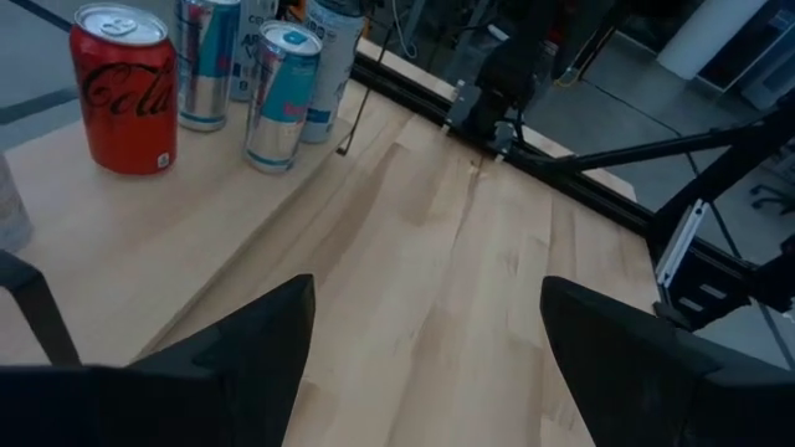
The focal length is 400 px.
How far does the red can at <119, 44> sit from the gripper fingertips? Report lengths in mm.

296

